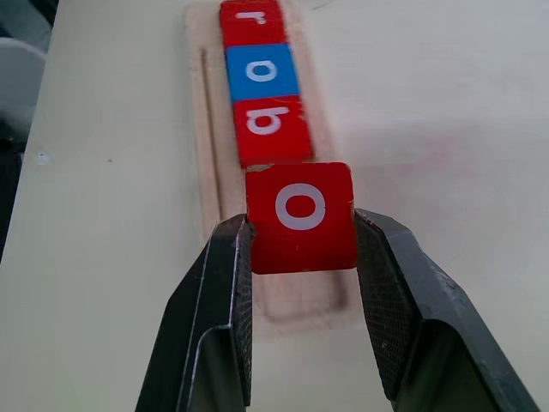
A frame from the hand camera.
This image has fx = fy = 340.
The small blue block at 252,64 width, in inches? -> 1.2
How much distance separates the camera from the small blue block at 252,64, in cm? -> 15.9
